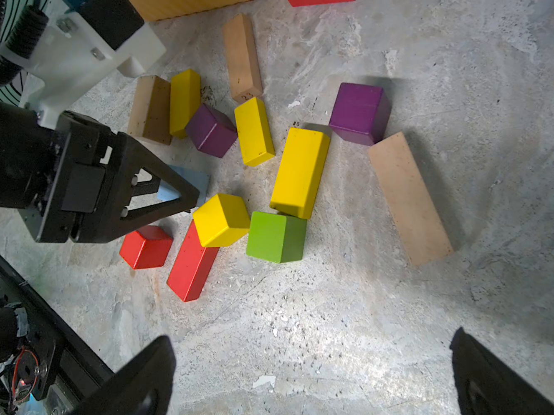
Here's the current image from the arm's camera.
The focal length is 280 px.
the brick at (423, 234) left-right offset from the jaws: 6.8 cm right.
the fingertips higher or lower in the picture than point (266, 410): Higher.
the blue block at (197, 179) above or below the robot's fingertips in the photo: Above.
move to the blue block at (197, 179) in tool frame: 10.5 cm left, 2.2 cm down and 18.1 cm forward.
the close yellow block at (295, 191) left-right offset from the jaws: 0.9 cm left.
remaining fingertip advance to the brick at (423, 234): 7.6 cm.
